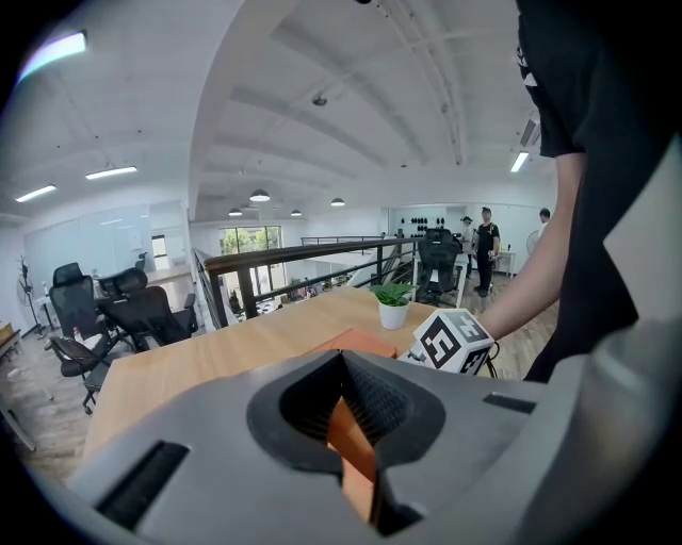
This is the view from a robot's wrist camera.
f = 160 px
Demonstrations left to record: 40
Prompt: What's the distance from my viewpoint to pixel 205,313?
Response: 2.04 m

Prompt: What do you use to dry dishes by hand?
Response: A tea towel

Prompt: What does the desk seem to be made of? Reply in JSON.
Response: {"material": "wood"}

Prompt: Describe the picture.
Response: A fisheye view from a gripper shows a wooden desk with a small potted plant and a black-and-white marker block, in a bright office with black chairs, a railing and several people.

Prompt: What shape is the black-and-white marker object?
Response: It looks like a cube with its corners cut off.

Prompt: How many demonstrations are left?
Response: There are 40 demonstrations left to record.

Prompt: how far away is pixel 448,169 from the camera in this shot
Response: 4.34 m

Prompt: In this image, which is closer: pixel 262,169 or the box at 357,344?
Response: The box at 357,344

